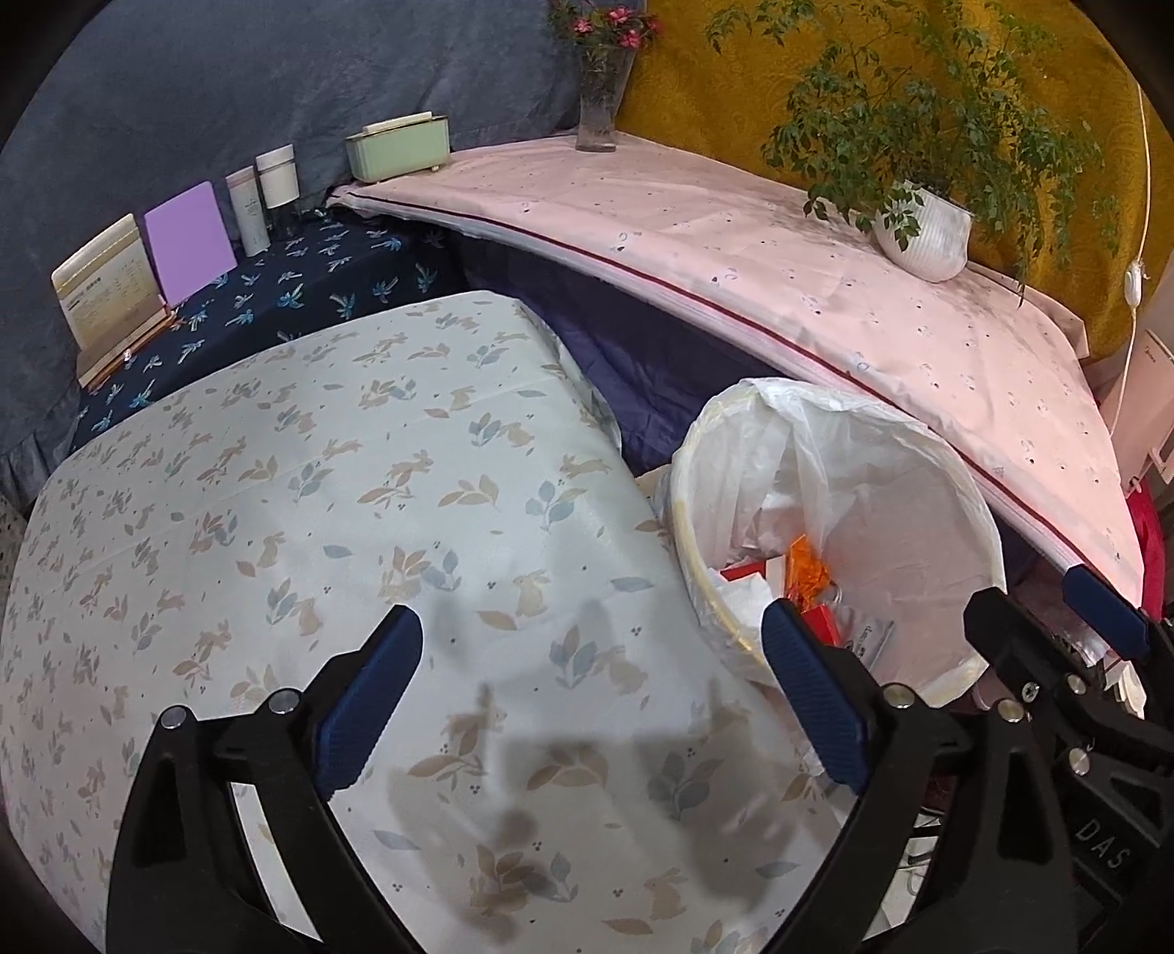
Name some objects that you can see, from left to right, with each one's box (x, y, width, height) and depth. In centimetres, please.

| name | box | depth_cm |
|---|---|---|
| white bottle | [255, 145, 44, 64] | 55.9 |
| green rectangular box | [346, 115, 104, 68] | 60.8 |
| white trash bin | [655, 379, 351, 327] | 31.1 |
| orange plastic wrapper | [784, 534, 47, 79] | 39.3 |

